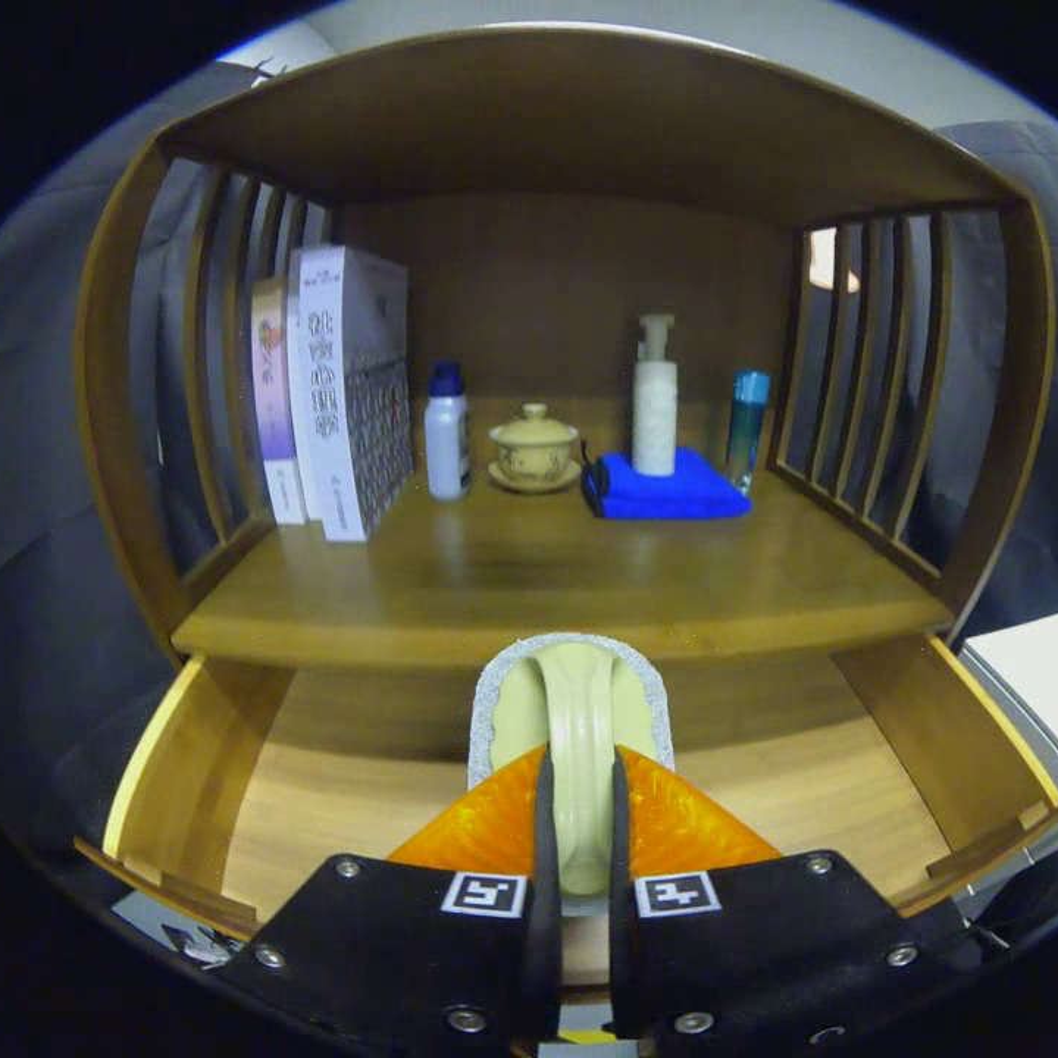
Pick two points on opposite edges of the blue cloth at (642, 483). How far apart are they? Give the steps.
True size: about 13.4 cm
Edge pixels: (582, 483), (729, 483)
Apparent size = 729 - 582 = 147 px
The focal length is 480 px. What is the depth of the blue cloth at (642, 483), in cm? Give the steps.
Depth = focal length * true size / apparent size = 480 * 13.4 / 147 = 43.8 cm
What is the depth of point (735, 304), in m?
0.455
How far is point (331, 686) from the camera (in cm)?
33.4
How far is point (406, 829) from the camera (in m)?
0.233
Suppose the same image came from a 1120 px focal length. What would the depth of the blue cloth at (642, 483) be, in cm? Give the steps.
Depth = focal length * true size / apparent size = 1120 * 13.4 / 147 = 102.1 cm
